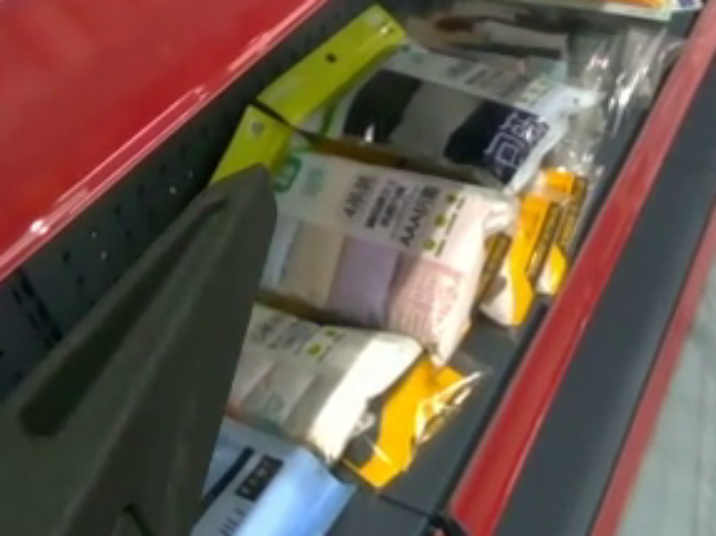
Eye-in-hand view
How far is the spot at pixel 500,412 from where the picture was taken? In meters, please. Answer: approx. 0.560 m
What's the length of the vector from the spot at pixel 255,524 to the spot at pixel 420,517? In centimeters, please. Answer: approx. 9.9 cm
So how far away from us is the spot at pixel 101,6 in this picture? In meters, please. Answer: approx. 0.172 m
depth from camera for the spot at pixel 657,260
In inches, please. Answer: approx. 43.0 in
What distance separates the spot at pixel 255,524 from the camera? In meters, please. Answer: approx. 0.492 m
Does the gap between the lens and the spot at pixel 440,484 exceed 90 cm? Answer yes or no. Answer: no
